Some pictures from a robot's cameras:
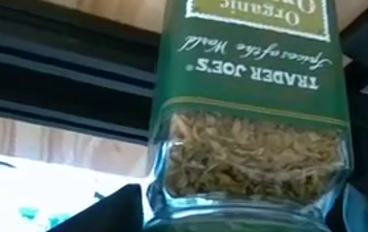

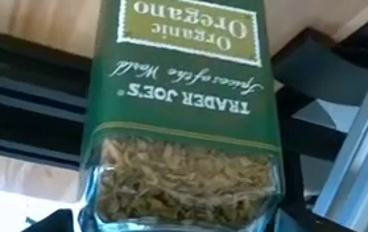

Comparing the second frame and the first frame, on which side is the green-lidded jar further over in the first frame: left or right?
right
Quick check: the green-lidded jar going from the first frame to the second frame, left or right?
left
